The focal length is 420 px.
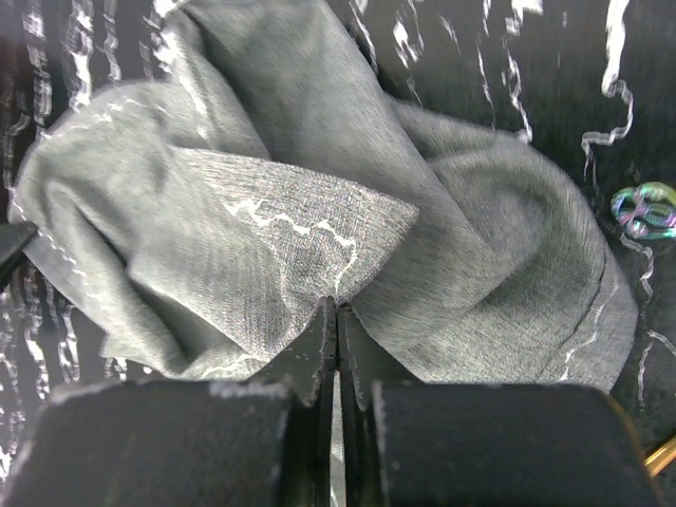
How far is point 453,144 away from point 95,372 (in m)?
0.34

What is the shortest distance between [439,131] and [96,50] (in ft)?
0.93

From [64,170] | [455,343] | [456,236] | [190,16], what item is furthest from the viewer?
[64,170]

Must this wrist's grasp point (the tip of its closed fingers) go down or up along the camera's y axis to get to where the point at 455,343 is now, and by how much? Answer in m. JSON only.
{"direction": "down", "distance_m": 0.022}

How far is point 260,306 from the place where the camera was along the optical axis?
21.6 centimetres

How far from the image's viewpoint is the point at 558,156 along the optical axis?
7.07 inches

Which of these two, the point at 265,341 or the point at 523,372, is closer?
the point at 523,372

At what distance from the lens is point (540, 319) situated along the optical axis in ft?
0.59

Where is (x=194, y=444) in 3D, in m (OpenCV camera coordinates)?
(-0.011, 0.014, 0.031)

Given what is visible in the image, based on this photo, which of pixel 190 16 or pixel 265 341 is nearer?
pixel 265 341

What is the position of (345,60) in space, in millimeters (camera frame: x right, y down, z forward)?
(2, -97, 202)

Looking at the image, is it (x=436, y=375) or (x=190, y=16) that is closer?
(x=436, y=375)

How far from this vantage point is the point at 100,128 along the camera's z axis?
30.0cm

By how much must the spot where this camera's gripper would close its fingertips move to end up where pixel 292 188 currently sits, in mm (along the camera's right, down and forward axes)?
(-21, -50, 35)

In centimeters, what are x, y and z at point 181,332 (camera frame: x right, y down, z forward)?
(-10.7, 4.9, 27.5)

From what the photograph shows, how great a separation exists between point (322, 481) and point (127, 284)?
27.5 cm

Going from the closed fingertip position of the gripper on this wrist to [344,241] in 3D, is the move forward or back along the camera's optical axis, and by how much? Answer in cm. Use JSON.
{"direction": "forward", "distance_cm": 2.3}

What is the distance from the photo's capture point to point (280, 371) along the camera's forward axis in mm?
85

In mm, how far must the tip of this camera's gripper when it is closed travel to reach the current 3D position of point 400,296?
45

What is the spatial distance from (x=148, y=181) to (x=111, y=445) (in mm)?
289

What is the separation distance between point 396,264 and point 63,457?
157mm

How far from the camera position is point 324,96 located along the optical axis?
210 millimetres

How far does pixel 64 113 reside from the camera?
336mm

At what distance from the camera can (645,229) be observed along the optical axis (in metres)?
0.17

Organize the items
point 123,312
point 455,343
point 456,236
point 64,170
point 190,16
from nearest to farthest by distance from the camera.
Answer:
point 456,236 → point 455,343 → point 190,16 → point 123,312 → point 64,170

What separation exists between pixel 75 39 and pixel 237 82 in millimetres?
178

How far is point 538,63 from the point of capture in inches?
7.09
